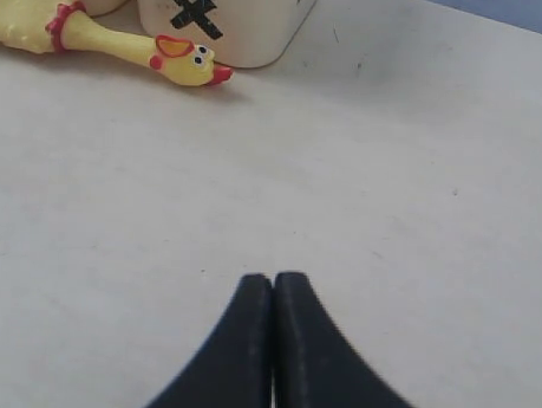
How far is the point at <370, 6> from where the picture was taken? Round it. 0.68 meters
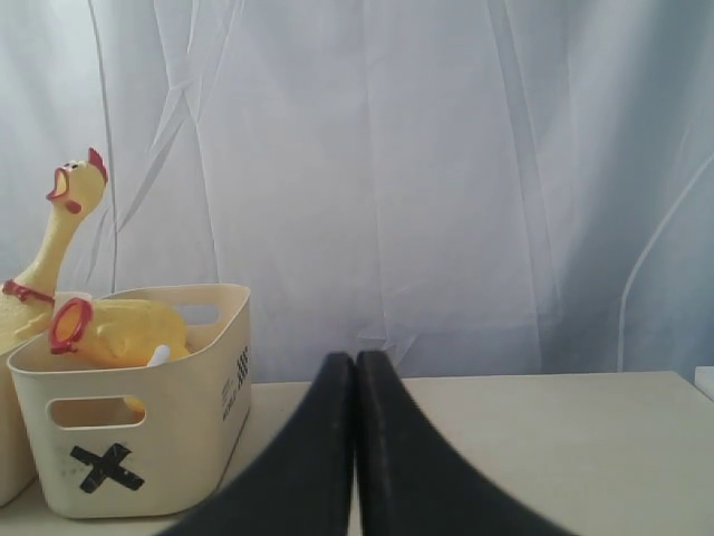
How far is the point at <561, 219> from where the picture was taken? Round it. 0.76 meters
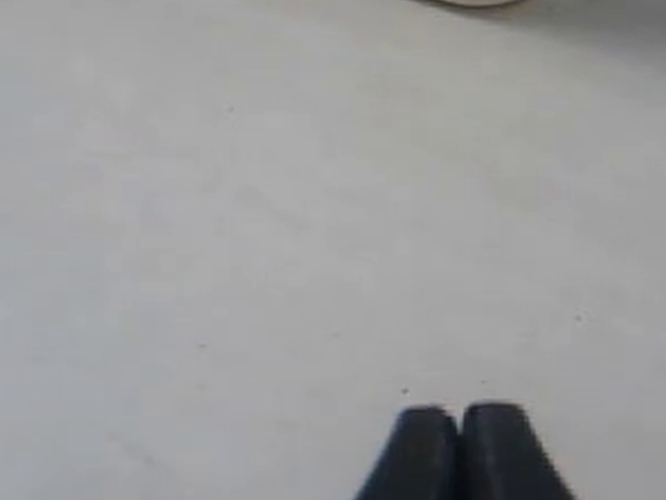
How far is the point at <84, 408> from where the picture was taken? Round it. 0.42 meters
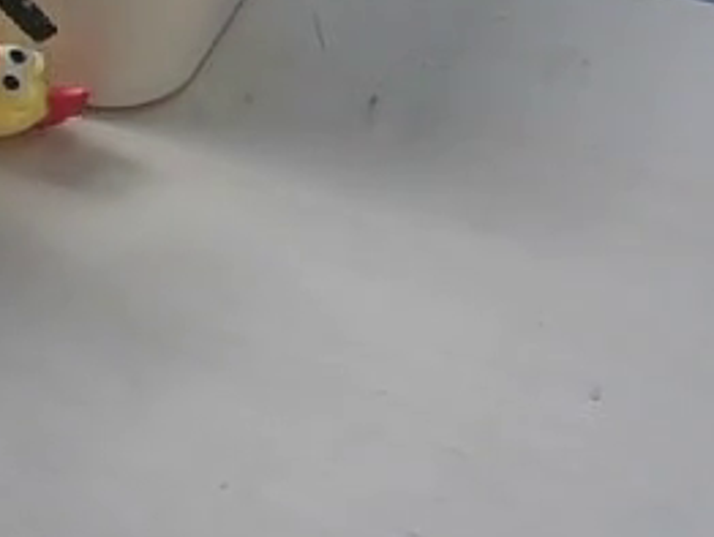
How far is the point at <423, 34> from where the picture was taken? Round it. 0.67 meters
